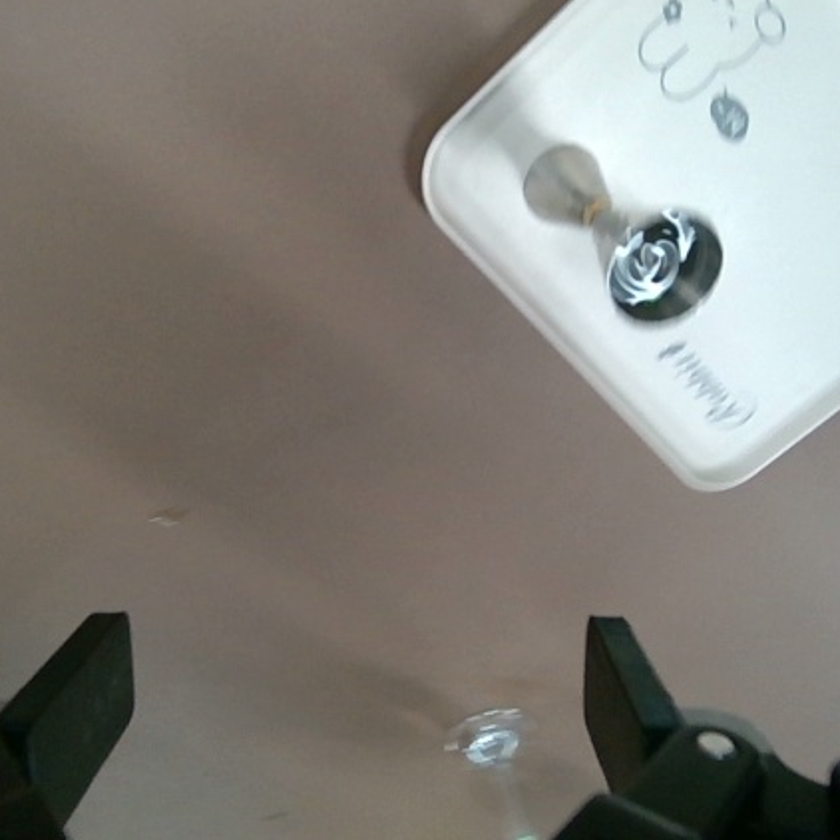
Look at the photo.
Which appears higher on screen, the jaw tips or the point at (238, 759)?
The jaw tips
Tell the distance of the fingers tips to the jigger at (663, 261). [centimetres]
About 19.4 cm
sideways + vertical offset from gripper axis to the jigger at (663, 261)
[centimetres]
Right by 10.6 cm, up by 9.2 cm
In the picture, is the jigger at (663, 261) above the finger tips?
Yes
